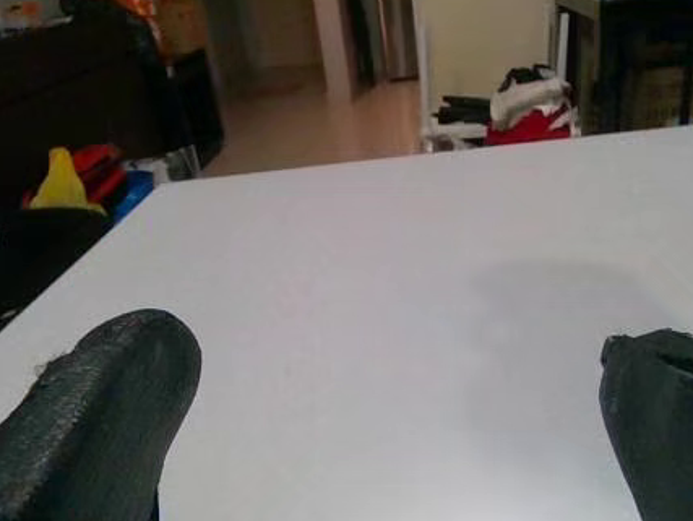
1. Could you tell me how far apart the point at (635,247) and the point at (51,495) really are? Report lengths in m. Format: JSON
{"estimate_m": 0.475}
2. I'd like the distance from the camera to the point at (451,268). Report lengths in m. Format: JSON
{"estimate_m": 0.485}
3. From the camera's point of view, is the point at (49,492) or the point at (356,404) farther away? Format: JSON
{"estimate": "point at (356,404)"}
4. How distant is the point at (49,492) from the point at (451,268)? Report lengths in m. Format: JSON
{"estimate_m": 0.438}
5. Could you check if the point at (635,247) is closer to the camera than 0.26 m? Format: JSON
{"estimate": false}
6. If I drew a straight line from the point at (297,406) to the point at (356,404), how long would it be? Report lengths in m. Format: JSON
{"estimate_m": 0.033}
